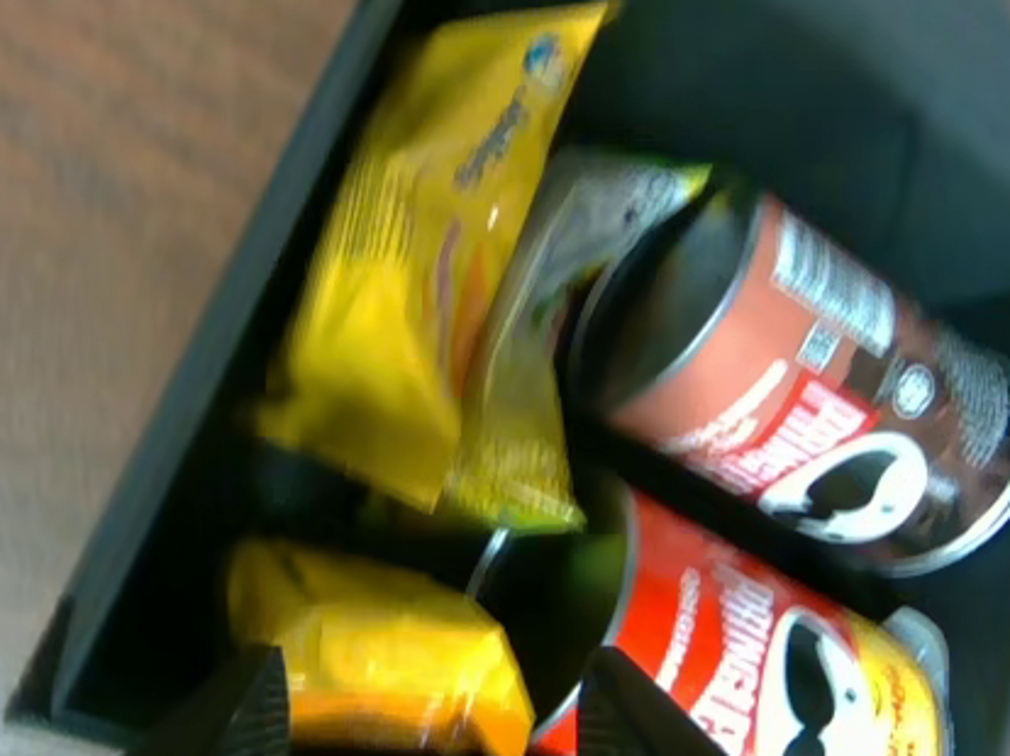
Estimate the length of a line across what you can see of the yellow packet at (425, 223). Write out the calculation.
Real span: about 3.9 cm
Edge pixels: (338, 193), (511, 254)
Span in the image = sqrt((511 - 338)^2 + (254 - 193)^2) = 183 px
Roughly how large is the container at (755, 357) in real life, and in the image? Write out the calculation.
Real span: about 11.4 cm
Edge pixels: (625, 263), (1001, 525)
Span in the image = sqrt((1001 - 625)^2 + (525 - 263)^2) = 458 px
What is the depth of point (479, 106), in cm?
16.3
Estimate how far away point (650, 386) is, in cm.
18.2
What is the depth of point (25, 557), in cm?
18.2
